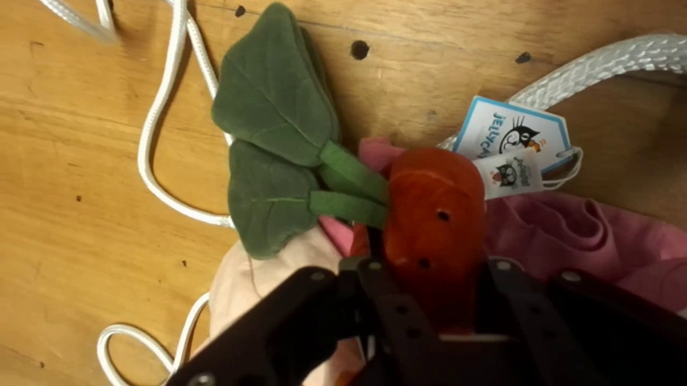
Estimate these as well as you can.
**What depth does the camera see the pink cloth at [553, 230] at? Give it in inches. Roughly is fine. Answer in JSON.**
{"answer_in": 7}

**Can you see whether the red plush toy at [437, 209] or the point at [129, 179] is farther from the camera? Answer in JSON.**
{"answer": "point at [129, 179]"}

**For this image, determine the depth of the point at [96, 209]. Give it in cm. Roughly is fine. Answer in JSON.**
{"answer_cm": 28}

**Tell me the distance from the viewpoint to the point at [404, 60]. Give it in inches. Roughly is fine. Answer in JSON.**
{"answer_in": 8}

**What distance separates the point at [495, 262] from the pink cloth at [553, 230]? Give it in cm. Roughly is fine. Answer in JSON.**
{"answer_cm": 5}

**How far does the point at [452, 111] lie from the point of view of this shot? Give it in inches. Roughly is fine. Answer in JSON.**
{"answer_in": 8}

